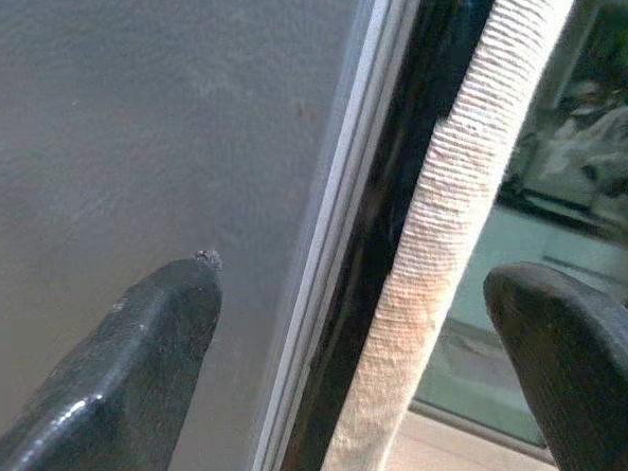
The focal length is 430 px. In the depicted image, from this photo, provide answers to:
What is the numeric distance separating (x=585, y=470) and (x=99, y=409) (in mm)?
74

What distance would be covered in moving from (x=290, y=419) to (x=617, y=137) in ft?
3.831

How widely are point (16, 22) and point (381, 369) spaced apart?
0.424 feet

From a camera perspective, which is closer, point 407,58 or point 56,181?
point 407,58

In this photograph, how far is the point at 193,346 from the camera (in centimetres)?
8.5

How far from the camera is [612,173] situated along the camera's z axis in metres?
1.021

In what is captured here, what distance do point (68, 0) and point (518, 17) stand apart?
0.106m

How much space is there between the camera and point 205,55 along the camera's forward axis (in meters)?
0.103

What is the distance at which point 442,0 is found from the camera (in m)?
0.086

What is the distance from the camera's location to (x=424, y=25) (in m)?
0.087

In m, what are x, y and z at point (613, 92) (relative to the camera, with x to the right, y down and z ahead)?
(0.691, -0.330, 0.972)

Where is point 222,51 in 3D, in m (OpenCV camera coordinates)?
(-0.022, -0.044, 0.102)

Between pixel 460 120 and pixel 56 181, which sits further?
pixel 56 181

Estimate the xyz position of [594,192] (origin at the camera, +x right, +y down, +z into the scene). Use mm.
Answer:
(693, -107, 1044)

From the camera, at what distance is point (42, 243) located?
13.2 centimetres

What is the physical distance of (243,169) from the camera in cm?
11.0

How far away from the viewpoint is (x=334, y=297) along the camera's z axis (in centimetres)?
10.6

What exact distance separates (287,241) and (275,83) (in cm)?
4.0

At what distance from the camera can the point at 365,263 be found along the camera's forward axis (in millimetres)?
98

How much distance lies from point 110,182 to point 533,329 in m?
0.111
